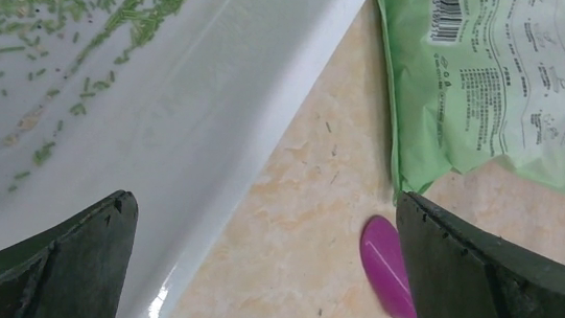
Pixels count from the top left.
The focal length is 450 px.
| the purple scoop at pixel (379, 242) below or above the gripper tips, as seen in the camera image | Below. |
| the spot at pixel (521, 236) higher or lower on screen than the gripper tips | Lower. |
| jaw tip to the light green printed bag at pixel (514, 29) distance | 369 mm. |
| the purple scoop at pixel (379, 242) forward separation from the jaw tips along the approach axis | 124 mm. |
